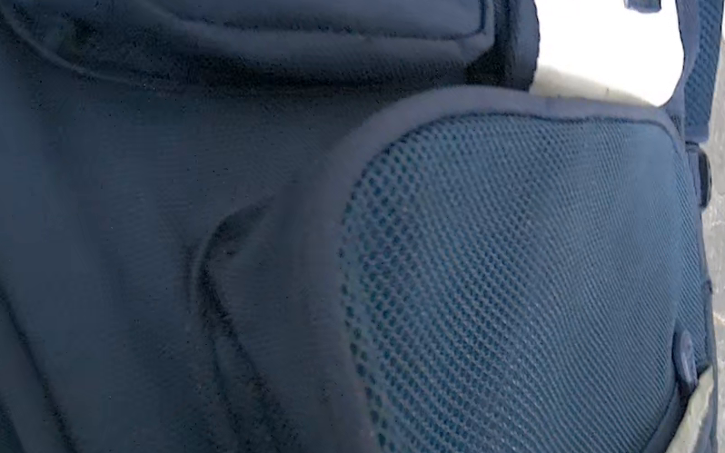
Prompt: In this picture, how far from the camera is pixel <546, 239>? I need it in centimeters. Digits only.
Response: 12.7

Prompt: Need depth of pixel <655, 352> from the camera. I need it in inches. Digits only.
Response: 6.5

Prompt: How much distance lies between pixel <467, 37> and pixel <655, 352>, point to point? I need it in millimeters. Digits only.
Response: 96

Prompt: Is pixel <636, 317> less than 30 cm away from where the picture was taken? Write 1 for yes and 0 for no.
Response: 1

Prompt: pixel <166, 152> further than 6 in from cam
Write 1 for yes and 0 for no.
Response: 0

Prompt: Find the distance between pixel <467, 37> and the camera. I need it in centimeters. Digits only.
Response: 15.8

